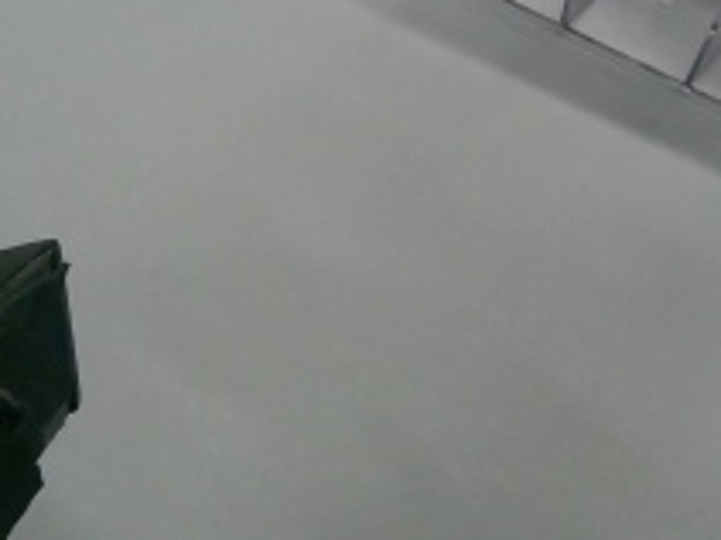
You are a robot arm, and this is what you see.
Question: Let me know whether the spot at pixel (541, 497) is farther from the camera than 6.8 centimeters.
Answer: yes

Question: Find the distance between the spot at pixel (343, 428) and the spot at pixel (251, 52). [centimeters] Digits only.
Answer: 12.3

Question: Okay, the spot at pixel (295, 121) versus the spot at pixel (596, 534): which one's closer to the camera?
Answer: spot at pixel (596, 534)

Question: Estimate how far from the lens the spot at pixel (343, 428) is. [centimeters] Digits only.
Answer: 17.6

